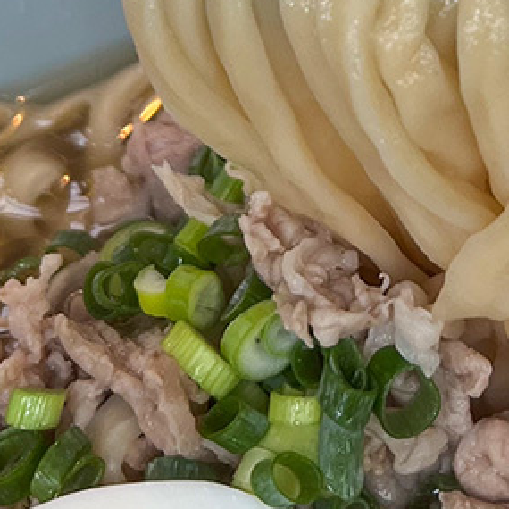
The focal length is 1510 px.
(1) What distance is pixel (368, 413) from the camera at (centimetres)?
Solution: It's about 18 centimetres away.
(2) How far is pixel (200, 6) from pixel (368, 413) (centimetres)?
Solution: I get 5 centimetres.
(3) what is distance of the chopped green onion at (343, 418) to the camera
Report lengths in centimetres.
Solution: About 18 centimetres from the camera.
(4) Say the depth of pixel (200, 6). Report lengths in centimetres.
Solution: Its depth is about 17 centimetres.
(5) Give me the direct distance from pixel (436, 395) to the chopped green onion at (343, 418). Report lengths in centimetres.
Solution: They're about 1 centimetre apart.
(6) Tell me the distance from the camera to pixel (56, 374). Report lengths in centimetres.
Solution: I'd estimate 20 centimetres.
(7) How far away from the viewer does pixel (436, 395) sit (centimetres)?
Solution: The depth is 18 centimetres.
